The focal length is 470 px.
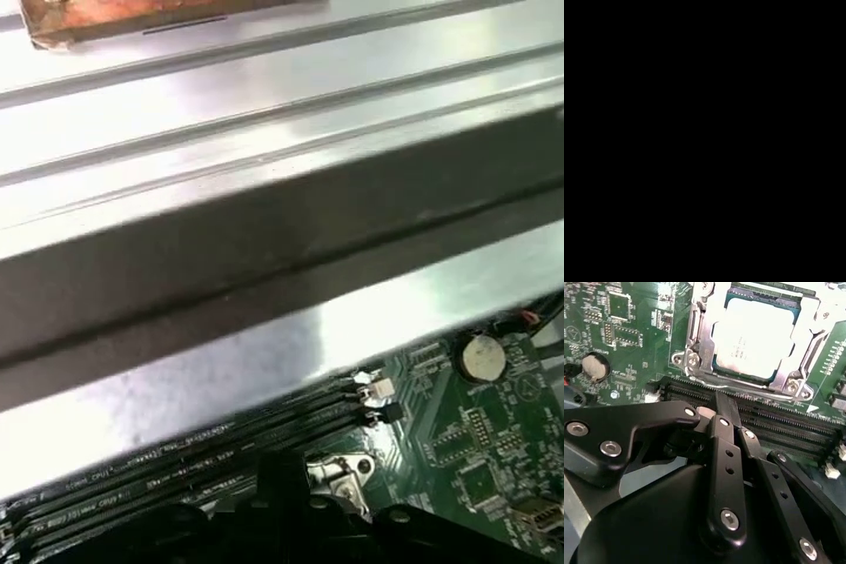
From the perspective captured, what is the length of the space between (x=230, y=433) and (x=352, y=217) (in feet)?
0.507

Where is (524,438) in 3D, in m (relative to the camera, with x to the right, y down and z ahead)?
(0.107, 0.070, 0.211)

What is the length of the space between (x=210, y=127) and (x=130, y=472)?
0.523ft

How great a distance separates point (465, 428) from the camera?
0.674 feet

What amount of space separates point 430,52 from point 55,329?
0.918 feet

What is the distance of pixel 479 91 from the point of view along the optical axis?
261mm

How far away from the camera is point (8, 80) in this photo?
0.701 feet

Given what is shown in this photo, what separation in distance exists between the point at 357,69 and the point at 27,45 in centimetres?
16.7

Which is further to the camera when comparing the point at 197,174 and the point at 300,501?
the point at 197,174

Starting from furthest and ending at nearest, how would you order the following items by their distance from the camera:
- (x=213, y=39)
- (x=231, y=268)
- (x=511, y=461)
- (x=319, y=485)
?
(x=213, y=39)
(x=511, y=461)
(x=319, y=485)
(x=231, y=268)

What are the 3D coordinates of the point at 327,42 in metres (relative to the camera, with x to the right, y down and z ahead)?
(0.024, -0.129, 0.253)

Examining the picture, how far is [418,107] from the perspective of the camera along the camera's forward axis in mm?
251

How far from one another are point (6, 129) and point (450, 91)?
227 mm

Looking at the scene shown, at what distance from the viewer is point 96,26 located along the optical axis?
220 millimetres

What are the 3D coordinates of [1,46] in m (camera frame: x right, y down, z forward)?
(-0.135, -0.114, 0.216)

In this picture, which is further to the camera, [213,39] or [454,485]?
[213,39]

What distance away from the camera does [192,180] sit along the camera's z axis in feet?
0.713

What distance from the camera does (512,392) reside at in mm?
214

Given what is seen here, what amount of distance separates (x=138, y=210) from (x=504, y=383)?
18.3 cm

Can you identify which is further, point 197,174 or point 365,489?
point 197,174

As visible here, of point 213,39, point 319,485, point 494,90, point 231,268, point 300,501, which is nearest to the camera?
point 231,268

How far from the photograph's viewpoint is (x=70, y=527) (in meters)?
0.163

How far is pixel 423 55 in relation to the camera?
0.858 ft
